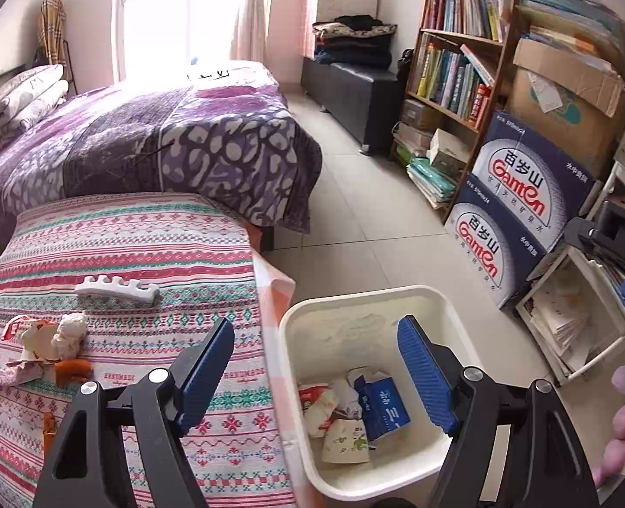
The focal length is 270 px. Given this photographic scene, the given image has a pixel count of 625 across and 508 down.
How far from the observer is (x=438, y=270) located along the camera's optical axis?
732mm

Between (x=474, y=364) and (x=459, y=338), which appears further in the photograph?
(x=459, y=338)

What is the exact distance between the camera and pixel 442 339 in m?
0.319

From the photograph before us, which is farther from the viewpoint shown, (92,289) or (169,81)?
(169,81)

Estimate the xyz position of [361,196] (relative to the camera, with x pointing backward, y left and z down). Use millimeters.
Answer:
(-954, -177, -210)

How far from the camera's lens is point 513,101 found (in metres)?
0.498

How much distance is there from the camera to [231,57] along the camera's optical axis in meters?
1.740

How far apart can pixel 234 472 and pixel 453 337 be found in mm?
293

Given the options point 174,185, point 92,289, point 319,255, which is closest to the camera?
point 92,289

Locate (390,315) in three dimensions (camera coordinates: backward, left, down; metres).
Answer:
(-0.357, -0.109, 0.087)

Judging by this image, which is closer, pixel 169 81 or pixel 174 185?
pixel 174 185

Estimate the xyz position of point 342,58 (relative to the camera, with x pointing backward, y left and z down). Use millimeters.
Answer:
(-1331, -184, -1216)

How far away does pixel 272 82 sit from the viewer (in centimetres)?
80.9

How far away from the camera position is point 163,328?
0.253 metres

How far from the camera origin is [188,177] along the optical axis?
0.467 m

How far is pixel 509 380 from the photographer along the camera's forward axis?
0.486m

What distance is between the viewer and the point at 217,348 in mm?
94

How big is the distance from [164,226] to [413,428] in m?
0.534

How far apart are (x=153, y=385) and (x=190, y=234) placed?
33.2cm

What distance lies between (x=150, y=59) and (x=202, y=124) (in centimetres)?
233.3

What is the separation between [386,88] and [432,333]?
103.5 centimetres

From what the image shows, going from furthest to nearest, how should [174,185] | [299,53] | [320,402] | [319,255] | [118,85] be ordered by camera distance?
[299,53]
[118,85]
[319,255]
[174,185]
[320,402]

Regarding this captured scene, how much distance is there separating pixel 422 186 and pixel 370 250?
37.7 centimetres
